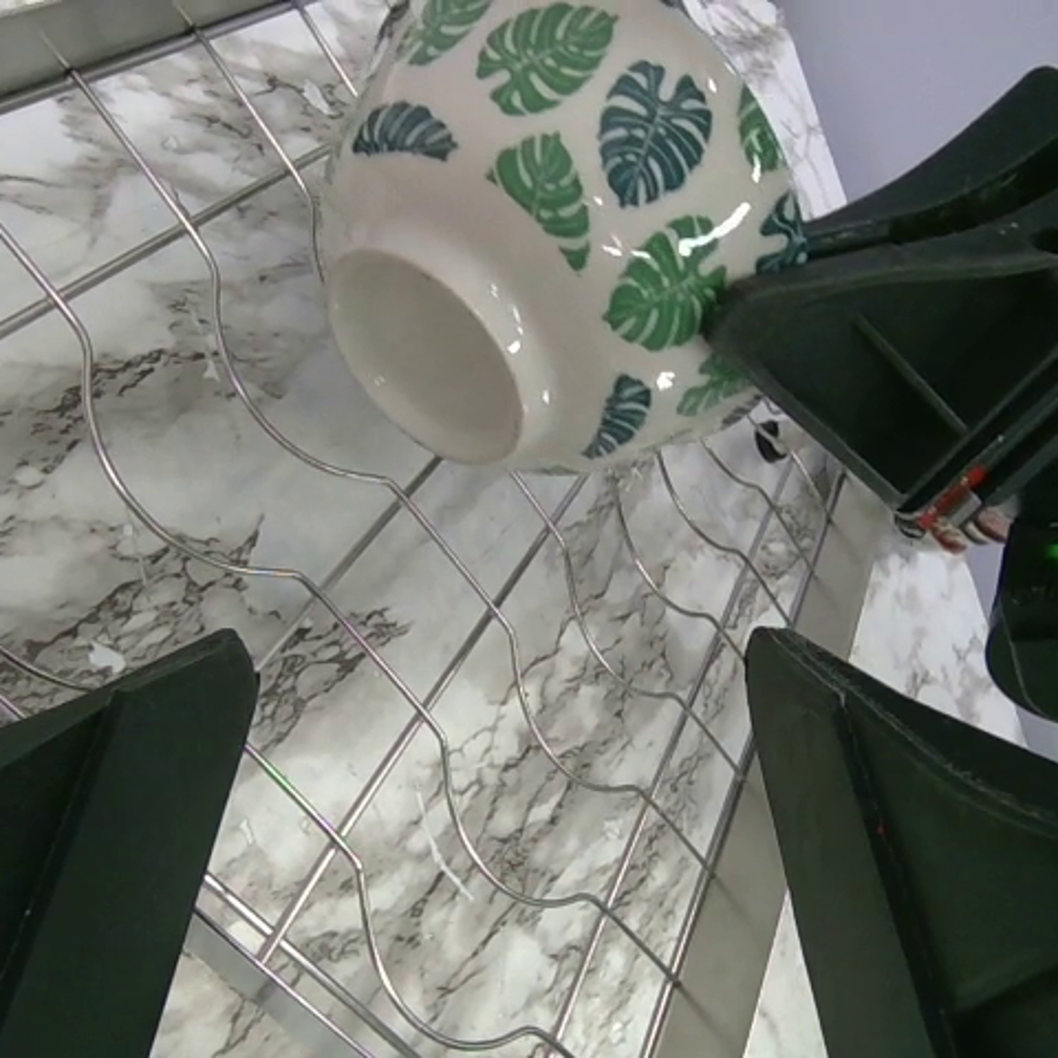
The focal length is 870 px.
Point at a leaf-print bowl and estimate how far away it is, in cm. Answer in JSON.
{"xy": [556, 175], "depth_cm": 15.0}
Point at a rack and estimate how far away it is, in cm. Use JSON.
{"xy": [497, 847], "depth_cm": 28.1}
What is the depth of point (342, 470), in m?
0.269
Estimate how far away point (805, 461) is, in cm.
51.3
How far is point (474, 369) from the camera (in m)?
0.174
